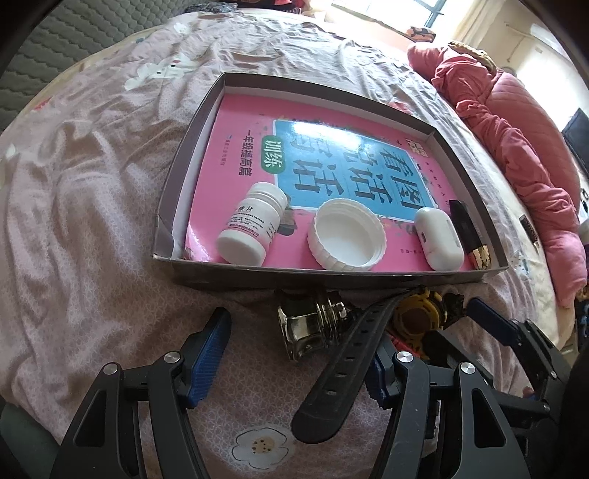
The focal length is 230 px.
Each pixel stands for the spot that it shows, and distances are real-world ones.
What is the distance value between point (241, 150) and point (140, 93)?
189mm

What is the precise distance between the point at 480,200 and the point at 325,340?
9.95 inches

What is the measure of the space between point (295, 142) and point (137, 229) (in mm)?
150

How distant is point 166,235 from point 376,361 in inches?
4.53

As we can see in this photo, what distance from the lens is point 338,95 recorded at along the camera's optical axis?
22.4 centimetres

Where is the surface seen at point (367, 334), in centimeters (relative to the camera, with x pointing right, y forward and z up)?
(3.4, 9.2, -3.6)

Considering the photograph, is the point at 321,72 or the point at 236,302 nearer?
the point at 236,302

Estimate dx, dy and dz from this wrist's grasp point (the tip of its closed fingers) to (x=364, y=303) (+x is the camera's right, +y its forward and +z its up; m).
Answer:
(0.050, 0.013, 0.001)

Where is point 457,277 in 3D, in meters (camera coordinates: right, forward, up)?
(0.131, 0.143, -0.019)

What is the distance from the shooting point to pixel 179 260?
0.092m

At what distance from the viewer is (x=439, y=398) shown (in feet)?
0.201

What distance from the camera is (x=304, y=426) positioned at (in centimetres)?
5.6

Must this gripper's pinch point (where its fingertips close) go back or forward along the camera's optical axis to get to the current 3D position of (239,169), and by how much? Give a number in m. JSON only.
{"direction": "forward", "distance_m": 0.031}

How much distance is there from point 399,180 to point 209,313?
20.7 cm

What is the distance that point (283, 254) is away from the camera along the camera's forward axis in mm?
140

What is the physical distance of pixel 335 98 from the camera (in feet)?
0.744

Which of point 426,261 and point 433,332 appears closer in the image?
point 433,332

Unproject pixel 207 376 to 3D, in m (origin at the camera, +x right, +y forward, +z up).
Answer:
(-0.034, 0.078, -0.050)

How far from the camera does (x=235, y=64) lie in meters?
0.278

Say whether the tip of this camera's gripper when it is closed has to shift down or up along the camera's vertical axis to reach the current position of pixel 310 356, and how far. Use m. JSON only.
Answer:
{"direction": "down", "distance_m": 0.025}

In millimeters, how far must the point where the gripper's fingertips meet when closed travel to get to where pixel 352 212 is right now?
76

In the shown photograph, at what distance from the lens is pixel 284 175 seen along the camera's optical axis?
16.9 centimetres

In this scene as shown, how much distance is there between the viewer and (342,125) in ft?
0.743

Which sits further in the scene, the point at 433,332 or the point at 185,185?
the point at 185,185

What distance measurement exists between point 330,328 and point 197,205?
110 millimetres

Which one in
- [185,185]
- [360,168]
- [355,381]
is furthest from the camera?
[360,168]

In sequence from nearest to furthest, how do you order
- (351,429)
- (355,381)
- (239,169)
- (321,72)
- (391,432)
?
(391,432), (355,381), (351,429), (239,169), (321,72)
